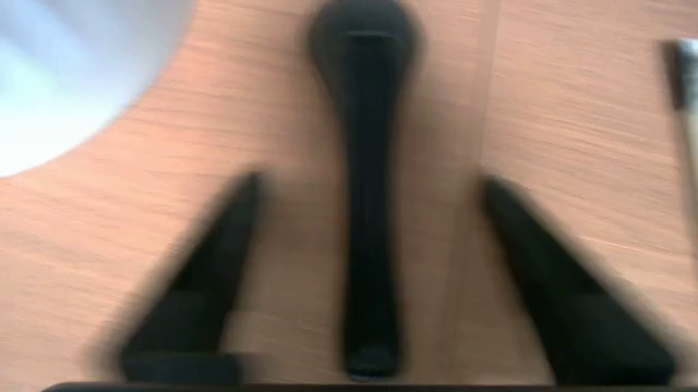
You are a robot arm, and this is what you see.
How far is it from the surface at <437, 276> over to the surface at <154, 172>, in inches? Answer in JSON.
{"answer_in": 5.0}
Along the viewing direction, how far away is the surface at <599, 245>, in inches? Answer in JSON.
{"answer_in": 5.9}
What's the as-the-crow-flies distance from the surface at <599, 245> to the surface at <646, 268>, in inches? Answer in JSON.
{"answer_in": 0.8}
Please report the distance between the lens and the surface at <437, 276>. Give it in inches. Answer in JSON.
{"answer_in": 5.7}
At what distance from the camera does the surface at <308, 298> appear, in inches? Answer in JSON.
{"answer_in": 5.7}
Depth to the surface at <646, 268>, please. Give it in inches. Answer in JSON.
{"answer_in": 5.8}
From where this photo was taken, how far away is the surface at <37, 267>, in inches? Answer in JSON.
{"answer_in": 5.6}
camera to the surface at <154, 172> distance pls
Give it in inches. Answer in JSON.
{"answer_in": 6.1}
